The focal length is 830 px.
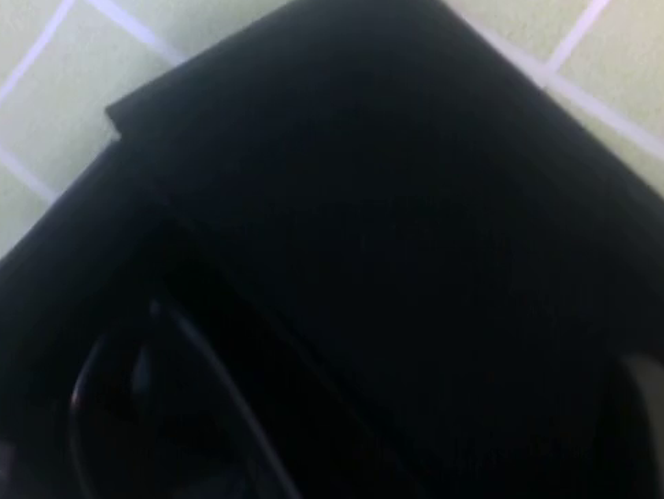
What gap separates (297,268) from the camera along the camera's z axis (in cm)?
15.3

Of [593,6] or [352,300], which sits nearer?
[352,300]

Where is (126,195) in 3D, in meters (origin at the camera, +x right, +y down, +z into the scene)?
(-0.040, -0.011, 0.165)

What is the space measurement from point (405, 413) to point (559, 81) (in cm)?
7.9

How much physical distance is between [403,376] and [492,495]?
0.025 m

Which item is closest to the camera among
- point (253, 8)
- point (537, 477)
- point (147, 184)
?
point (537, 477)

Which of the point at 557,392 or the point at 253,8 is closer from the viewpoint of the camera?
the point at 557,392

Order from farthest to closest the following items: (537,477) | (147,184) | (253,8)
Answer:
1. (253,8)
2. (147,184)
3. (537,477)

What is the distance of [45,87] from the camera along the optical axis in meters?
0.214

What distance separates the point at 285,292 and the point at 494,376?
0.041 metres

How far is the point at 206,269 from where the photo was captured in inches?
6.18

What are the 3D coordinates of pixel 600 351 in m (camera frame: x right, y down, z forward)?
(0.047, 0.018, 0.143)

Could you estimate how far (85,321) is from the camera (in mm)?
160

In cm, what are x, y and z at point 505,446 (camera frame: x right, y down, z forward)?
(3.0, 3.4, 14.1)

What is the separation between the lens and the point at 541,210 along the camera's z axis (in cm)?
15.2

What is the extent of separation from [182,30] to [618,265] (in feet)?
0.386

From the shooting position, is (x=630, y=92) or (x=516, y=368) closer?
(x=516, y=368)

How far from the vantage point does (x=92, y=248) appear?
163mm

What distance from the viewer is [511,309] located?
14.7 centimetres

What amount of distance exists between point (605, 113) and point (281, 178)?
0.068 metres

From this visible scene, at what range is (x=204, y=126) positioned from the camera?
0.163 metres

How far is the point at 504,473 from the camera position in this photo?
14.0 centimetres

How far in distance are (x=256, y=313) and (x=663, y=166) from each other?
3.39 inches
